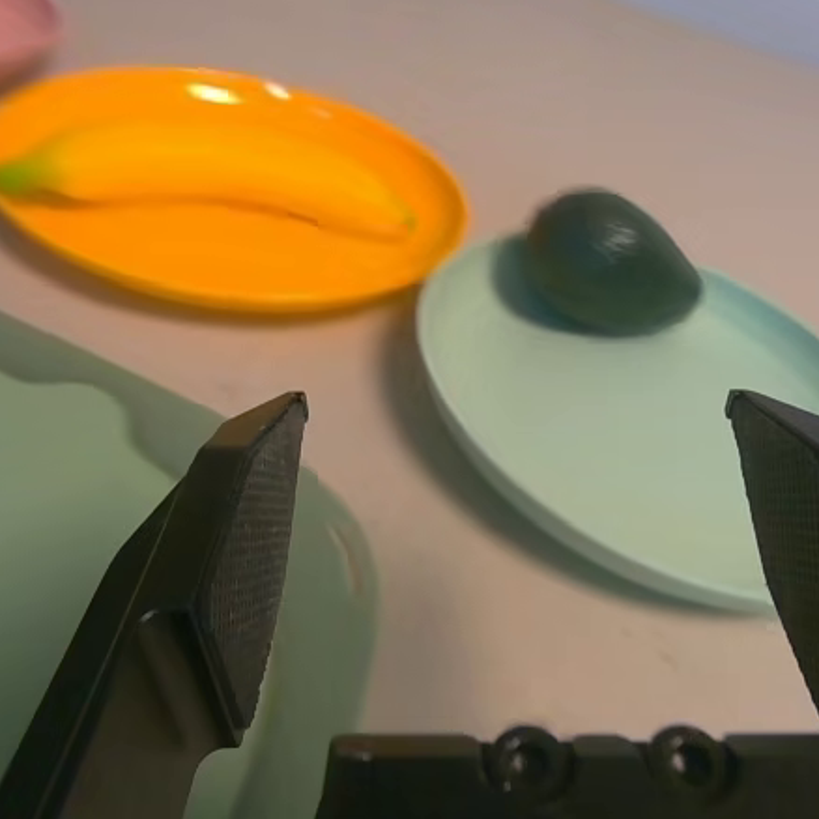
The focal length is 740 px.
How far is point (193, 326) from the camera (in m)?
0.256
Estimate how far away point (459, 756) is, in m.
0.061
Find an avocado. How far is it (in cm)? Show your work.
Pixel: (606, 266)
Opposite edges: (544, 205), (664, 325)
Span in the image = √((664 − 544)² + (325 − 205)²) = 170 px
Physical span ≈ 7.3 cm
Distance from the camera = focal length × physical span / span in the image = 740 × 7.3 / 170 = 31.8 cm
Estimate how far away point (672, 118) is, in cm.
55.3
